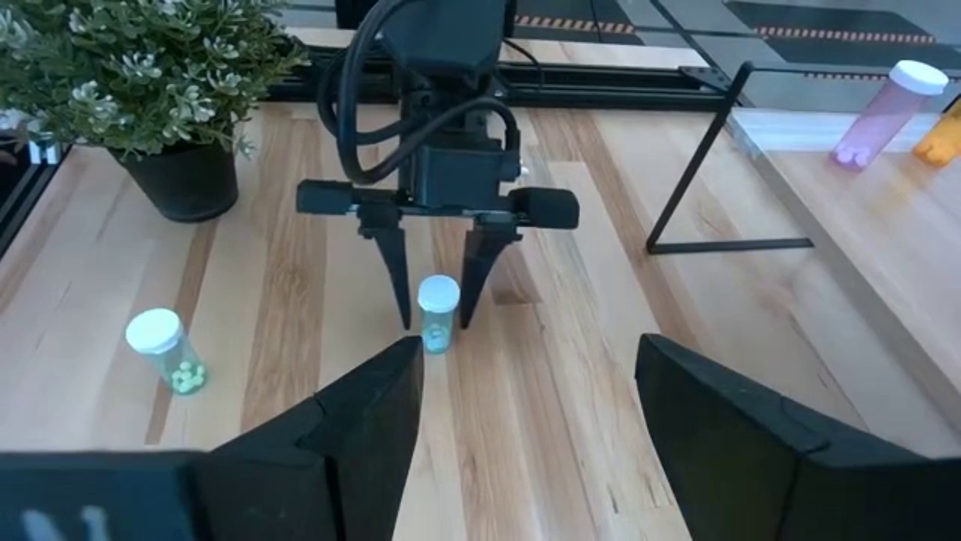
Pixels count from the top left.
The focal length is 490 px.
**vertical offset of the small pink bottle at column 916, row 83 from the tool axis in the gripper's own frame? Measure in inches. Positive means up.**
+2.4

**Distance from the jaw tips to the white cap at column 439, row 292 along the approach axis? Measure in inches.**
7.6

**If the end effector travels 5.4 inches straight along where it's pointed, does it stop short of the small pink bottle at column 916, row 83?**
Yes.

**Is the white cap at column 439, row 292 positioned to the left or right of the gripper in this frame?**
left

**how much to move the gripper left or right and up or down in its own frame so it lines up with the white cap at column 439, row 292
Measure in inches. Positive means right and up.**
(-1.6, -2.5)

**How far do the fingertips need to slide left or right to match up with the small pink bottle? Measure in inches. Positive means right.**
+8.9

